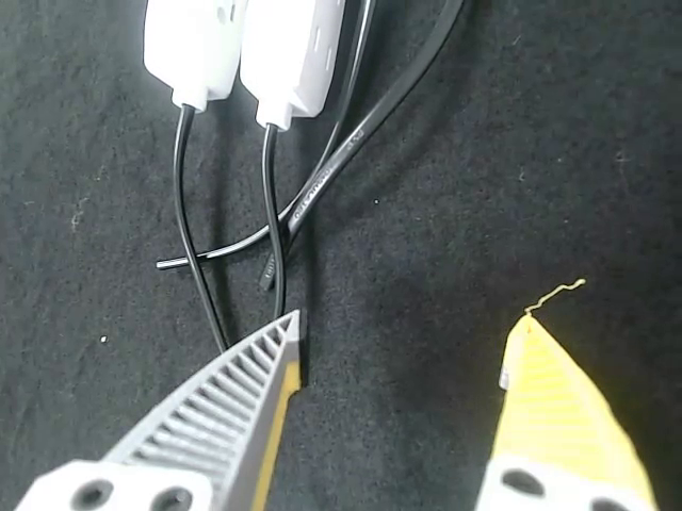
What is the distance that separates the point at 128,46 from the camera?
8.46 inches

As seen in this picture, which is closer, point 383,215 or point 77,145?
point 383,215

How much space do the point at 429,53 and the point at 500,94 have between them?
0.082ft

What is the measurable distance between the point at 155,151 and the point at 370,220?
10.0 cm

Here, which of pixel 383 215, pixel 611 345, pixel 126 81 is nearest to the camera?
pixel 611 345

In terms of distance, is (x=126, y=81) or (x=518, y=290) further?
(x=126, y=81)

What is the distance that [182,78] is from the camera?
16.9 centimetres

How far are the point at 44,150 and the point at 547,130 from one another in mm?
216

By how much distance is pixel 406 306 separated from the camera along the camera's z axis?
150mm

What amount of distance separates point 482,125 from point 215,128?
10.2 cm

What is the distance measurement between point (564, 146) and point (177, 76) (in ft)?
0.42

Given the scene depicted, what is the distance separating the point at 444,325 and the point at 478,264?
0.02 m

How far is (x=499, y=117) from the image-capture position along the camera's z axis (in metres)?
0.15

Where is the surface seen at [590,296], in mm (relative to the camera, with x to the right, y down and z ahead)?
(69, 11, 132)

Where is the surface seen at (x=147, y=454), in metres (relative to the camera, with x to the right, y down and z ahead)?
(-0.033, 0.034, 0.083)

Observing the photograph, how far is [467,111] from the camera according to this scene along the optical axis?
6.00 inches

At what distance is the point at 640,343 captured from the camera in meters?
0.13

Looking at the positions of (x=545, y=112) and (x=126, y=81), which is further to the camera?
(x=126, y=81)

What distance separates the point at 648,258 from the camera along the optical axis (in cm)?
12.8

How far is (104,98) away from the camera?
0.21 metres

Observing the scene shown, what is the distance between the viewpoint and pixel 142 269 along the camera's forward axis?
193 millimetres

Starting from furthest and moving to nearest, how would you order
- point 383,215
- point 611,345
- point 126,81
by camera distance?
point 126,81 → point 383,215 → point 611,345

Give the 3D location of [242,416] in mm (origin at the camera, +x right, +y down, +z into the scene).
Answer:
(-19, 31, 93)
